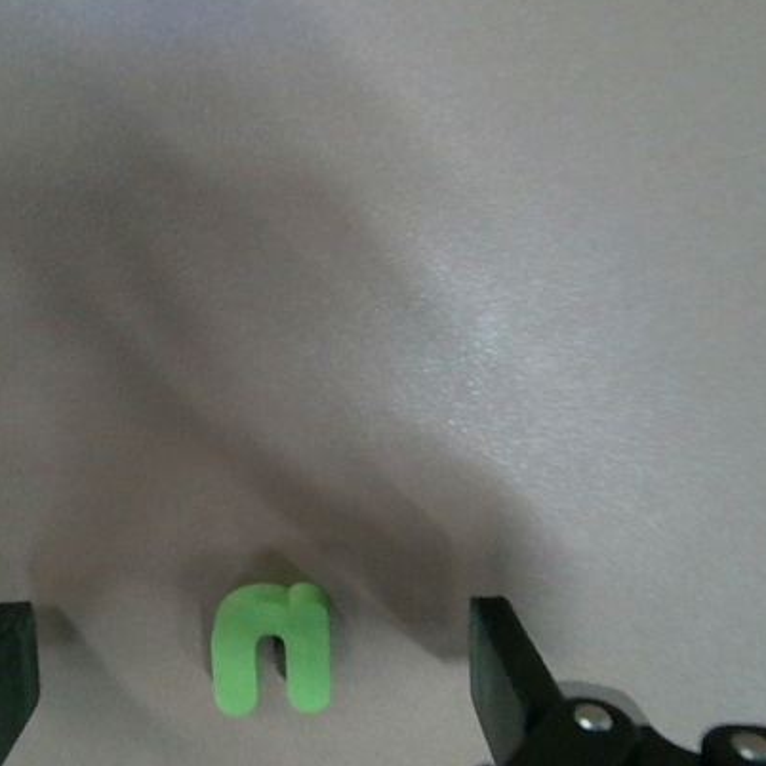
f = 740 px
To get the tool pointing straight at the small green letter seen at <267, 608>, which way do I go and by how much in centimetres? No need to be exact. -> right: 0 centimeters and up: 1 centimeter
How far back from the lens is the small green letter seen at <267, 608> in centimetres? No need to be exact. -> about 14 centimeters
